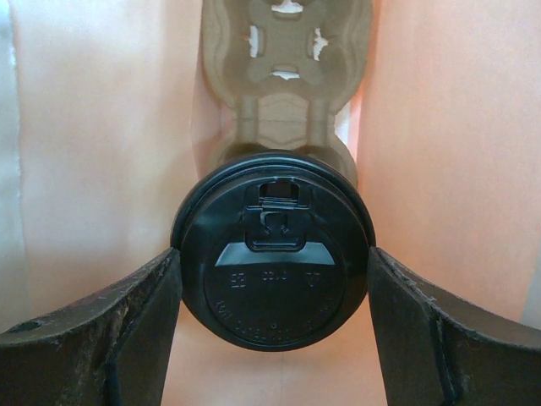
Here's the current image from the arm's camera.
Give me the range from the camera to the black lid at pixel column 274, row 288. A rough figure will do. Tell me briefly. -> I'd say 6 inches.
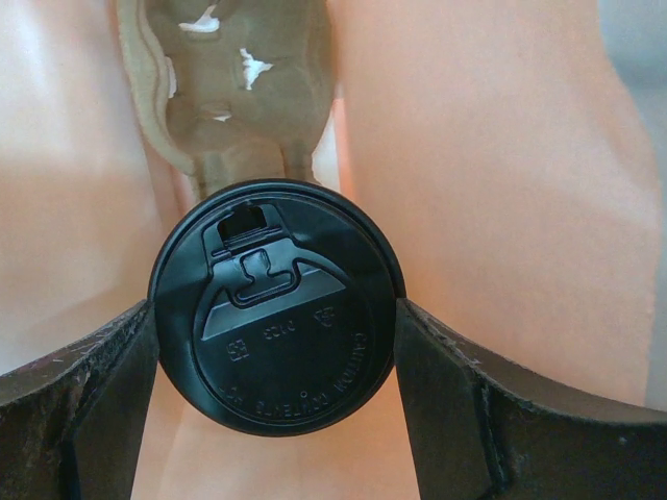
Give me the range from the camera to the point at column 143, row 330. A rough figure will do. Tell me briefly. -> I'd say 5 inches.
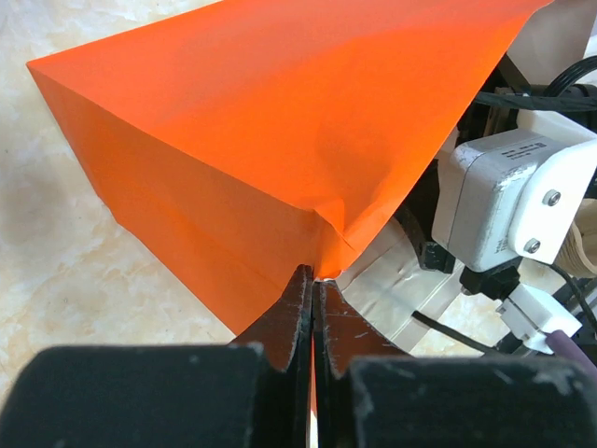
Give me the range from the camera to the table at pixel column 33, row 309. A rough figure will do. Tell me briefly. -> I'd say 12 inches.
